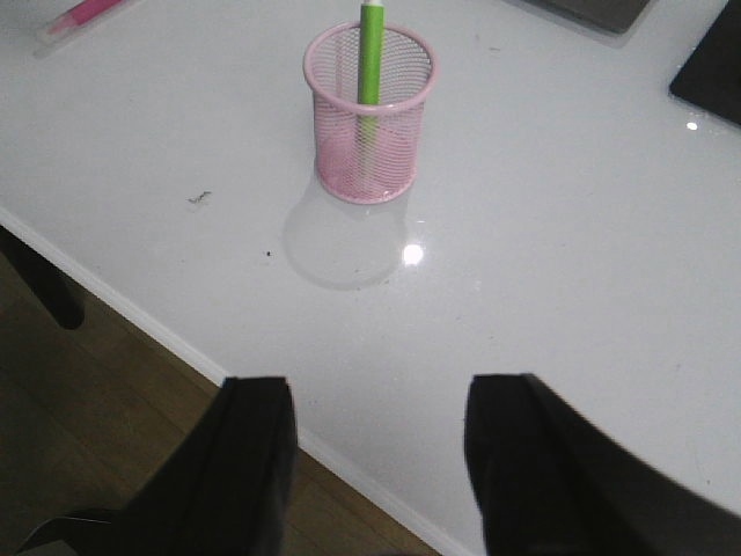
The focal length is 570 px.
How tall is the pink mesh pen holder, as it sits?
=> 0.101 meters.
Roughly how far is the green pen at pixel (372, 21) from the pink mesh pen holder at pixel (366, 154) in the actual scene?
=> 0.087 meters.
